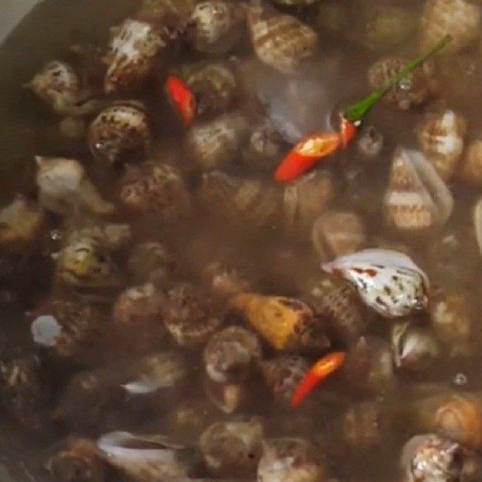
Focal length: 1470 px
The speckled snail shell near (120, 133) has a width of 0.022 meters.
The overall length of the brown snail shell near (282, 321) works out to 0.036 meters.
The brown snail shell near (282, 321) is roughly 0.017 meters across.
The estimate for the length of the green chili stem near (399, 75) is 0.049 meters.
